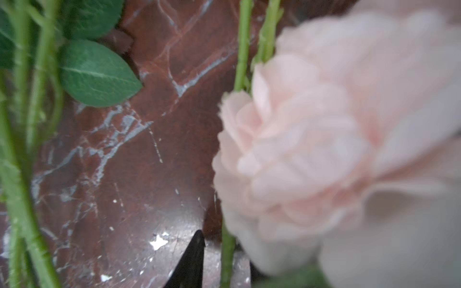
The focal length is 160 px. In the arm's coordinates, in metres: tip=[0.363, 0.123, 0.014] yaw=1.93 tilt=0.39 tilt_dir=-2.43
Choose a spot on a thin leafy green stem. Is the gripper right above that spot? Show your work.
Thin leafy green stem: pixel (34, 110)
Where the gripper would land: (223, 235)
Error right in the picture ≈ -0.104 m
Error up in the picture ≈ 0.069 m
Picture right, in the arm's axes = (cos(yaw), sin(yaw)) = (cos(1.93), sin(1.93)) = (-0.352, 0.936)
Picture up, in the arm's axes = (-sin(yaw), cos(yaw)) = (-0.936, -0.352)
Move = error right × picture right + error up × picture up = -0.104 × (-0.352, 0.936) + 0.069 × (-0.936, -0.352) = (-0.028, -0.122) m
Target = tip + move = (0.363, 0.123) + (-0.028, -0.122) = (0.335, 0.001) m
Distance to move = √((-0.028)² + (-0.122)²) = 0.125 m
Lined up (within 0.02 m)? 0.125 ≥ 0.02, so no
